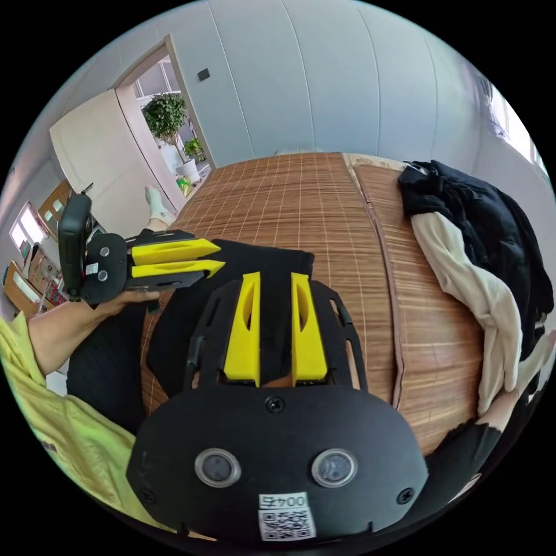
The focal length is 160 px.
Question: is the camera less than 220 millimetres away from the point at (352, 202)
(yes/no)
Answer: no

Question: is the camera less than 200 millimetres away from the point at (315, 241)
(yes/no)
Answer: no

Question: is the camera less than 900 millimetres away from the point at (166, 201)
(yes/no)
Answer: no

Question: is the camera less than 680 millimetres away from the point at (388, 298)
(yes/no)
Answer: yes

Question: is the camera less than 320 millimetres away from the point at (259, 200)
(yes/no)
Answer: no

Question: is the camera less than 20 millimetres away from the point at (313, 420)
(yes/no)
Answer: no

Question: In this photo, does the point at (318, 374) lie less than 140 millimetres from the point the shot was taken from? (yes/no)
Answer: yes

